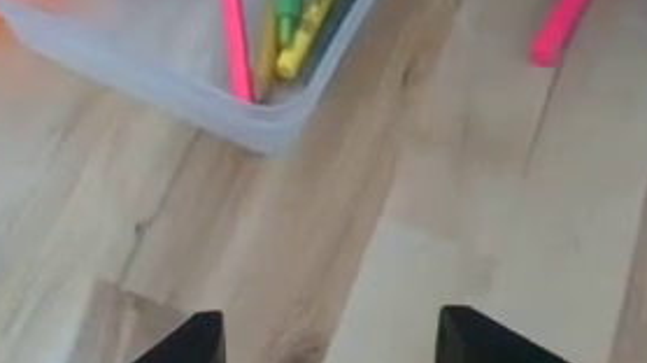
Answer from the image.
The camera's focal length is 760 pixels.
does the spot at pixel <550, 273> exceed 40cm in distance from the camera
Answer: no
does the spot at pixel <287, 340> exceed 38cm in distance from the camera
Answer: no
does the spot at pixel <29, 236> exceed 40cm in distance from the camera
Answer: no
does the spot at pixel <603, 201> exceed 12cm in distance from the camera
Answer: yes
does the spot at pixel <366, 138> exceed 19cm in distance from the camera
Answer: yes
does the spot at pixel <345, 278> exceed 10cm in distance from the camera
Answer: yes
